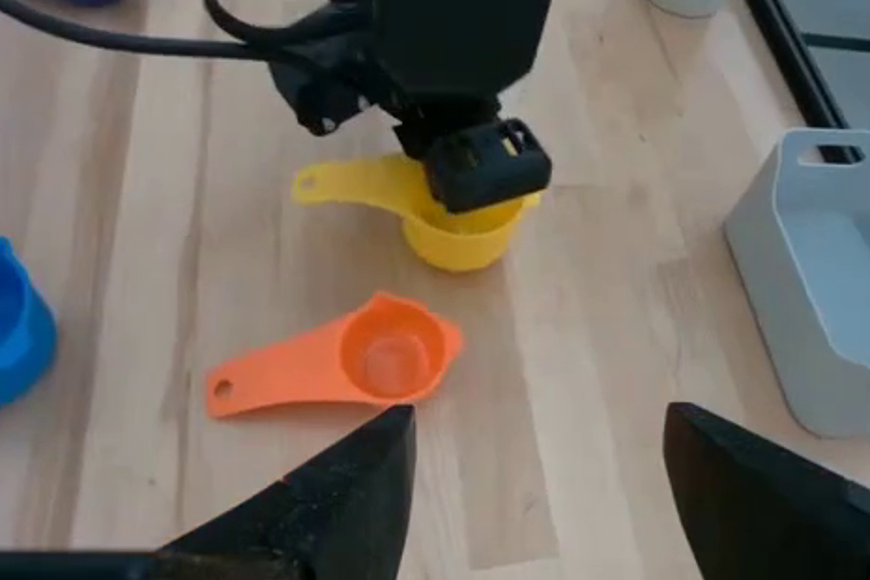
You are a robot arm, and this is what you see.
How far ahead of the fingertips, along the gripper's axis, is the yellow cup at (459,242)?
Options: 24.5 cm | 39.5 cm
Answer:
24.5 cm
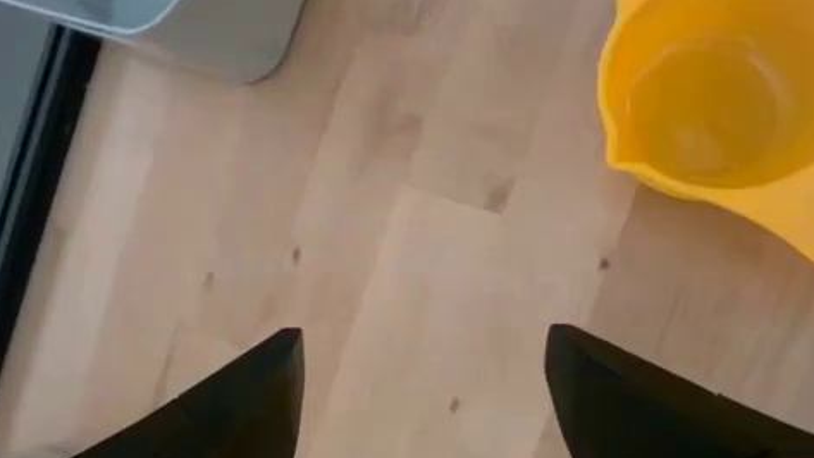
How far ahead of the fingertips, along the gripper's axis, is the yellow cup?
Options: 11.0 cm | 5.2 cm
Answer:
11.0 cm
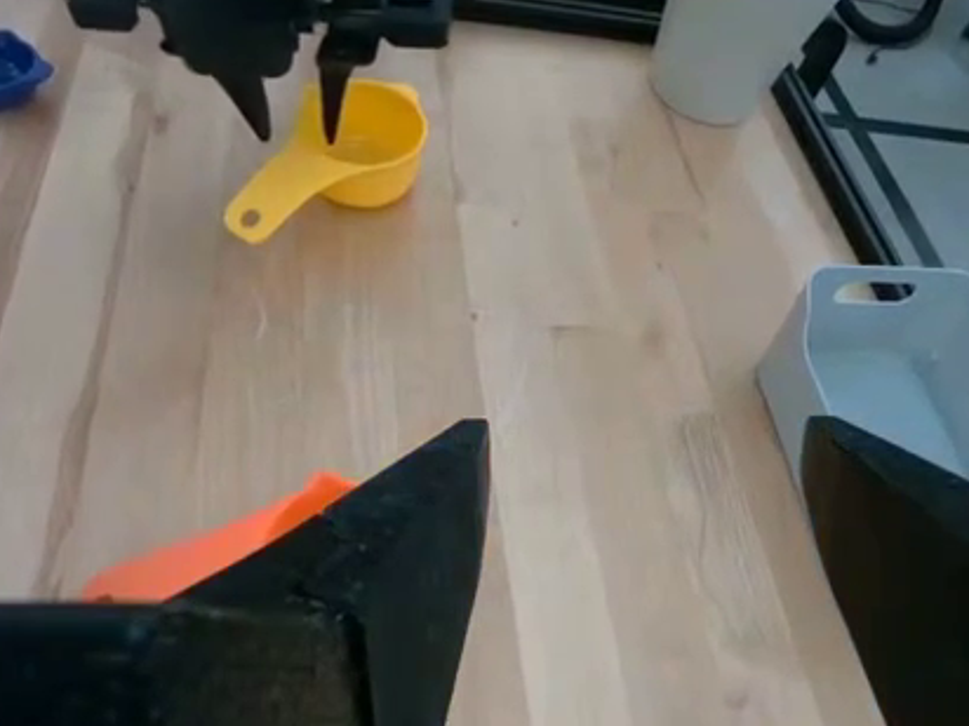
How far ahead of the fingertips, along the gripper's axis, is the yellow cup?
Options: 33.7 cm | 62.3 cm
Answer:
33.7 cm
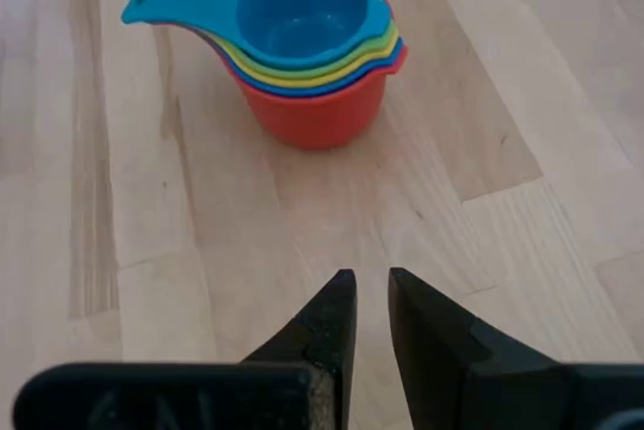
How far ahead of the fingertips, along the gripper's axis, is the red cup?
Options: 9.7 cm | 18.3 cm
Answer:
9.7 cm
